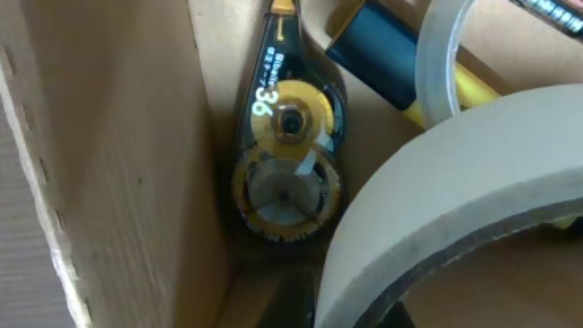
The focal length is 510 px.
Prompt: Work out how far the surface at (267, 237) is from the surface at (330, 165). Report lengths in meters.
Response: Straight line: 0.039 meters.

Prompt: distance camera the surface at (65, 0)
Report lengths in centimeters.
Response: Its depth is about 10.7 centimeters.

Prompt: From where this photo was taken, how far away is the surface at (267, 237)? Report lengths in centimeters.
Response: Looks like 19.9 centimeters.

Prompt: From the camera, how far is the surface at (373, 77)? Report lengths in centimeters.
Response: Maybe 16.5 centimeters.

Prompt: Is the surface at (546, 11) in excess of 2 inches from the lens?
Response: yes

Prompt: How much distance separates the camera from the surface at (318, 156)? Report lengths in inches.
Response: The surface at (318, 156) sits about 7.1 inches away.

